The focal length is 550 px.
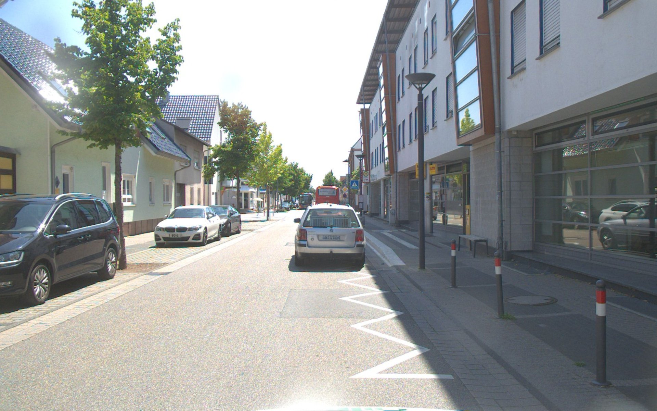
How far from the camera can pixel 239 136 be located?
3132 cm

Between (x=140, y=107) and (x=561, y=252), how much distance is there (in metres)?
10.9

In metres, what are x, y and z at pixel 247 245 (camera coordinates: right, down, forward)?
(-3.24, 1.55, 20.63)

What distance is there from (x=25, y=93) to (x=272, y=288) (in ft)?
41.9

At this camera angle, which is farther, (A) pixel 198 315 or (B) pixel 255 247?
(B) pixel 255 247

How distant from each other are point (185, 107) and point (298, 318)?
45.6 m

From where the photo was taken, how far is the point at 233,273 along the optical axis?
12.2 m

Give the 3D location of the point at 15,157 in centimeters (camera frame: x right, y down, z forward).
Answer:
(-1051, -142, 1825)

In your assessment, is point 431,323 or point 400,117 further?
point 400,117

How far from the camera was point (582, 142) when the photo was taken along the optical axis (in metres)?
11.2

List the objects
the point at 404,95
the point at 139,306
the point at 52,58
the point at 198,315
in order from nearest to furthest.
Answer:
1. the point at 198,315
2. the point at 139,306
3. the point at 52,58
4. the point at 404,95

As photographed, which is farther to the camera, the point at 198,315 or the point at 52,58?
the point at 52,58

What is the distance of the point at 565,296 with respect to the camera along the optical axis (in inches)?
332

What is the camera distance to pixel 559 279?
10023 millimetres

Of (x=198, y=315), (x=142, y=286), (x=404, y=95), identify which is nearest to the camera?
(x=198, y=315)

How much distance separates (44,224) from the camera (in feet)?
36.1

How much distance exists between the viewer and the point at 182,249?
19.2 m

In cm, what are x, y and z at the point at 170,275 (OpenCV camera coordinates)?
(-364, 155, 1227)

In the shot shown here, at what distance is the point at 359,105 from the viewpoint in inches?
2507

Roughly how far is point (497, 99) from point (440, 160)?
1041cm

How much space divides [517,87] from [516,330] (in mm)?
7308

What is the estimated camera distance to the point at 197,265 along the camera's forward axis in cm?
1431

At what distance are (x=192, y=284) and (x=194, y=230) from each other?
972 cm
